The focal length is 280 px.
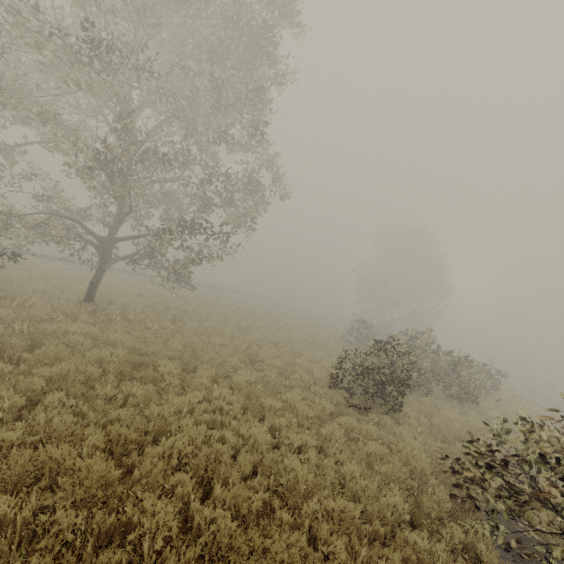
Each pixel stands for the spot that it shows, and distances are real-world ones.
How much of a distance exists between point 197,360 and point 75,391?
189 inches

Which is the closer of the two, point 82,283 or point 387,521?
point 387,521

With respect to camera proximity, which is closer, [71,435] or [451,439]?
[71,435]

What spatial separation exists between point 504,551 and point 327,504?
405 centimetres

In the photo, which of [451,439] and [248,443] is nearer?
[248,443]

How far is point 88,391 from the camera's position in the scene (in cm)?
638

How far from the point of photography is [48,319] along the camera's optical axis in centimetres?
1098

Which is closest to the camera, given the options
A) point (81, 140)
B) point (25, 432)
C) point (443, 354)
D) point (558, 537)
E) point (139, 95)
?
point (558, 537)

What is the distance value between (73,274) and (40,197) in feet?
29.3

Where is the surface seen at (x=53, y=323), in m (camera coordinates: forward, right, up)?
(10.42, -8.45, -1.55)

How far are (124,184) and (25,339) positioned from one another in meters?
5.88

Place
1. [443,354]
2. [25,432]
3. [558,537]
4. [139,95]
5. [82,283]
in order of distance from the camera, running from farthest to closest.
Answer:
[82,283] > [443,354] > [139,95] > [25,432] > [558,537]

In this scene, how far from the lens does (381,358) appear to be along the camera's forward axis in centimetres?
1097

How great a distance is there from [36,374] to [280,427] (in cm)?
611

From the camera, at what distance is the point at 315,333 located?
2469 centimetres

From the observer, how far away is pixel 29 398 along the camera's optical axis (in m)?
6.10

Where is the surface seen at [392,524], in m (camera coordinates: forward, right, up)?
(5.26, 2.06, -4.53)

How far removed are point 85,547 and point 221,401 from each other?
4529 millimetres

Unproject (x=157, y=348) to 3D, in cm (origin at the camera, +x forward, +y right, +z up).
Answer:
(1041, -460, -246)

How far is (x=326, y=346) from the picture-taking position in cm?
2053

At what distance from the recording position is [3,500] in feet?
11.9

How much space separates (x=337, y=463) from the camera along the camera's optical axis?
671 cm

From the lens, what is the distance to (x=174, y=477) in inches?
184
